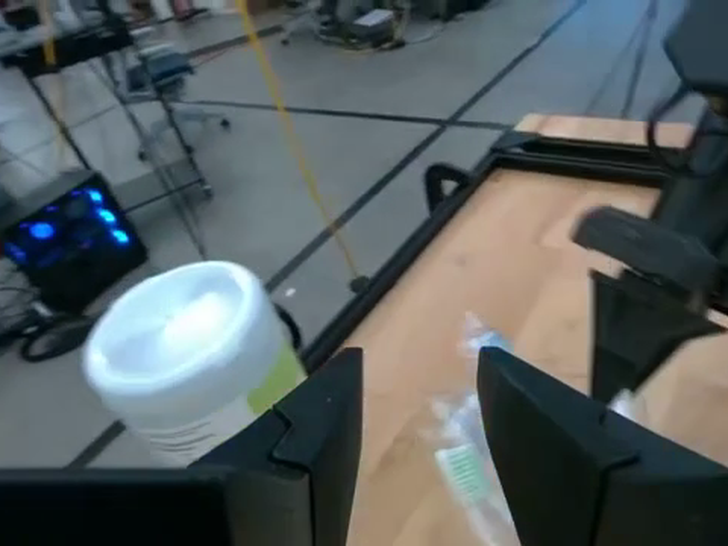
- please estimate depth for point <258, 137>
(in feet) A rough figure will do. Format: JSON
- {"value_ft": 11}
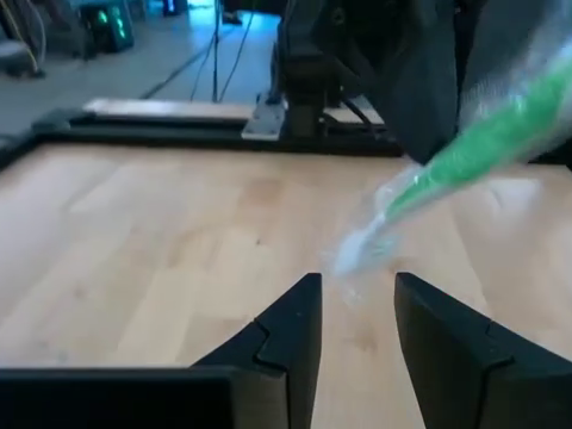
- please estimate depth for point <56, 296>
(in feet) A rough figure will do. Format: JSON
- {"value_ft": 1}
